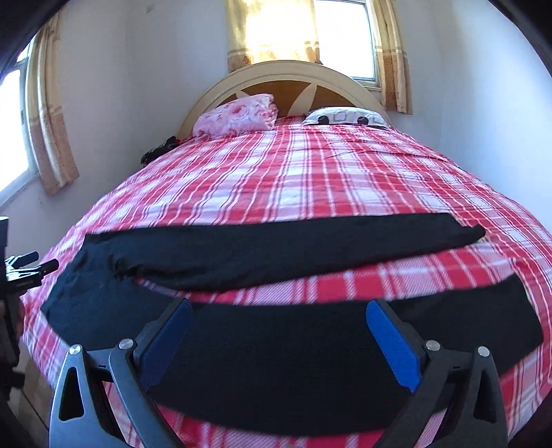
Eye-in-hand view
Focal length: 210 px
distance camera the pink flowered pillow at 238,114
Use a full sentence.

The pink flowered pillow at 238,114 has a depth from the camera of 1160 millimeters.

checking depth order, the bed at 311,179 or the white patterned pillow at 345,117 nearer the camera? Use a full sentence.

Of the bed at 311,179 and the white patterned pillow at 345,117, the lower depth value goes to the bed.

distance from camera to the surface at 357,395? Use a full sentence.

The surface at 357,395 lies at roughly 128 millimeters from the camera.

Would the surface at 188,340 be more than 460 millimeters from the camera in this shot?

no

I want to know how far the bed at 311,179 is from the pink flowered pillow at 238,114. Reply in plain English.

Straight-line distance, the bed at 311,179 to the pink flowered pillow at 238,114: 969 millimeters.

Quick one: depth of the surface at 203,98? Tell me briefly.

The camera depth at the surface at 203,98 is 1485 millimeters.

What's the depth of the surface at 326,312 in this frame? Use a full sentence.

The surface at 326,312 lies at roughly 194 millimeters from the camera.

